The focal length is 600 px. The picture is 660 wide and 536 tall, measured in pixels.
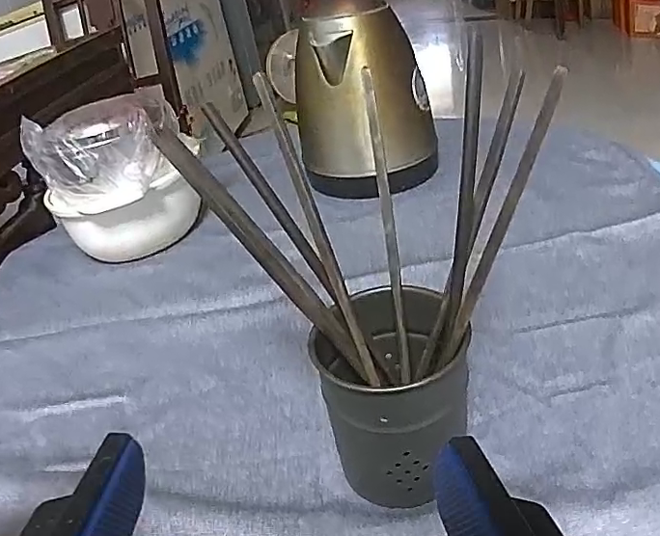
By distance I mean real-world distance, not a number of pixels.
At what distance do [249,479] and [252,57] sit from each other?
9.069ft

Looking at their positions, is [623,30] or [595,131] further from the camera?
[623,30]

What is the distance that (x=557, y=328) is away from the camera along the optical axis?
1.420 ft

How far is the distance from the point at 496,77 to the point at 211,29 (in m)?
1.483

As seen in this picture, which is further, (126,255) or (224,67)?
(224,67)

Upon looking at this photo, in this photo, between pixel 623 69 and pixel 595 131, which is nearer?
pixel 595 131

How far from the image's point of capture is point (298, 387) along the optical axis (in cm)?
43.6

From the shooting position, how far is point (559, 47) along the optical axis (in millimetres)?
3294

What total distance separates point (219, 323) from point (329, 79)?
288 millimetres

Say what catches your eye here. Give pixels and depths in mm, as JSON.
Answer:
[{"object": "holder", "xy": [390, 408], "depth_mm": 283}]

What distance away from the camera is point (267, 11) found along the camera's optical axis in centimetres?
319.9

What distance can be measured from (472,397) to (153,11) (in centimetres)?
158.9

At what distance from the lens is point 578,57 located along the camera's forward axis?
10.094ft

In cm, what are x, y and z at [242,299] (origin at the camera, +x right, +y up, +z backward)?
(-8.1, -2.9, -54.5)

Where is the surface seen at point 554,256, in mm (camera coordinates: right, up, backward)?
(202, 11, -509)

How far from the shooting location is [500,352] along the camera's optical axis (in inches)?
16.64

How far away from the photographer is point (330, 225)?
632 millimetres

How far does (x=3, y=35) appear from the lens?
1.671 meters
